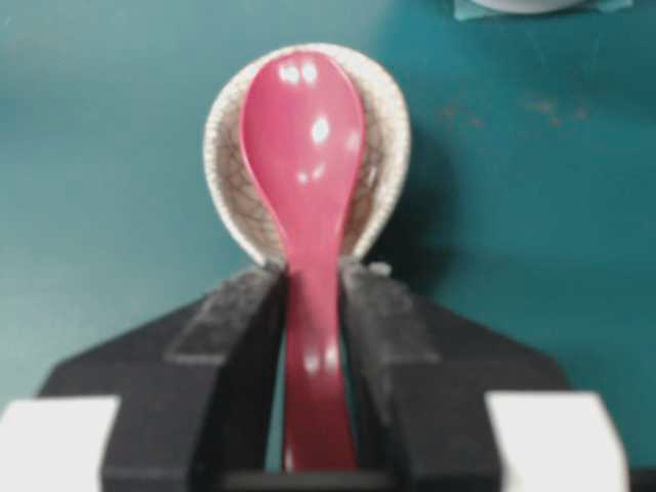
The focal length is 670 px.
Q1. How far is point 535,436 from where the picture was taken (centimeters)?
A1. 7.4 cm or so.

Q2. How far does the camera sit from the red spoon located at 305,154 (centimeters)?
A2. Estimated at 18.5 cm.

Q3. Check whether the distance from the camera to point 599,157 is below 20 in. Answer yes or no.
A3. Yes.

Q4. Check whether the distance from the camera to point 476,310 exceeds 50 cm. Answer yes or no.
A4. No.

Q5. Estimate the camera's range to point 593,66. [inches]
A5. Maybe 9.2 in.

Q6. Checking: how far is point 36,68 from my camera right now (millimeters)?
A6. It's 272 mm away.

